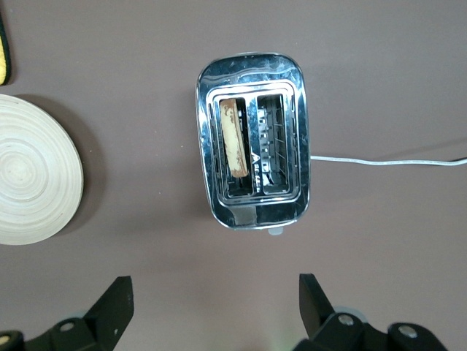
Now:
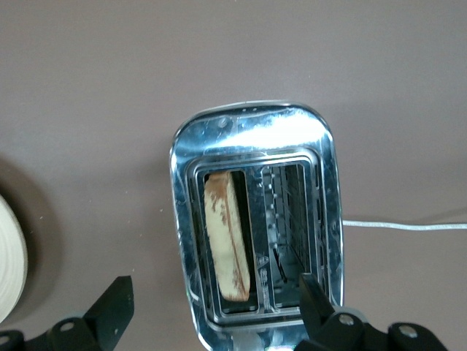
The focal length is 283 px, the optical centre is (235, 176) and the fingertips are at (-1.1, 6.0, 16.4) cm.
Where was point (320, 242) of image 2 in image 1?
[294, 148]
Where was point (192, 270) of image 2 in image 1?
[209, 164]
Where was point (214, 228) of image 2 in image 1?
[226, 125]
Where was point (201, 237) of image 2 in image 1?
[216, 143]
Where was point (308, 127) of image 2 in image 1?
[287, 69]
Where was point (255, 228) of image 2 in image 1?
[252, 136]
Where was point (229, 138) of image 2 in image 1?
[235, 75]
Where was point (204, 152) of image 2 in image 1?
[219, 84]
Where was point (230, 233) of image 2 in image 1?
[235, 128]
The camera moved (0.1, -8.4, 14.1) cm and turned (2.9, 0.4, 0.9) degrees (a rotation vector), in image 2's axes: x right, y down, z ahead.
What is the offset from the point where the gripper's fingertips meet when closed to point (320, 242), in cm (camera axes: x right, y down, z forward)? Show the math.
Same point in image 1: (294, 148)
Lens distortion: small
Corrected for the turn = (294, 148) rotated by (-2.9, -0.4, -0.9) degrees = (291, 162)
Shift in y = 162 - 242 = -80 px
Pixels from centre = 162 - 176 = -14 px
Depth = (focal length * move down - pixels from centre * move ahead) / shift = (283 * (-8.4) - (-14) * 14.1) / (-80) = (-2377.2 - (-197.4)) / (-80) = -2179.8 / (-80) = 27.2 cm
Right of the camera = (x - centre x) * depth / focal length = (320 - 235) * 27.2 / 283 = 8.2 cm
Down from the camera = (y - centre y) * depth / focal length = (242 - 176) * 27.2 / 283 = 6.3 cm
From the fingertips = (right, down, depth) - fingertips = (8.2, 6.3, 27.2) - (-1.1, 6.0, 16.4) = (9.3, 0.3, 10.8) cm
Between the fingers? no
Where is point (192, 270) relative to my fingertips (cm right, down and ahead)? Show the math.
Same point in image 1: (209, 164)
Lens distortion: small
Corrected for the turn = (209, 164) rotated by (-2.9, -0.4, -0.9) degrees = (207, 179)
Shift in y = 179 - 270 = -91 px
Pixels from centre = 179 - 176 = 3 px
Depth = (focal length * move down - pixels from centre * move ahead) / shift = (283 * (-8.4) - 3 * 14.1) / (-91) = (-2377.2 - 42.3) / (-91) = -2419.5 / (-91) = 26.6 cm
Right of the camera = (x - centre x) * depth / focal length = (192 - 235) * 26.6 / 283 = -4.0 cm
Down from the camera = (y - centre y) * depth / focal length = (270 - 176) * 26.6 / 283 = 8.8 cm
From the fingertips = (right, down, depth) - fingertips = (-4.0, 8.8, 26.6) - (-1.1, 6.0, 16.4) = (-2.9, 2.8, 10.2) cm
Between the fingers? no
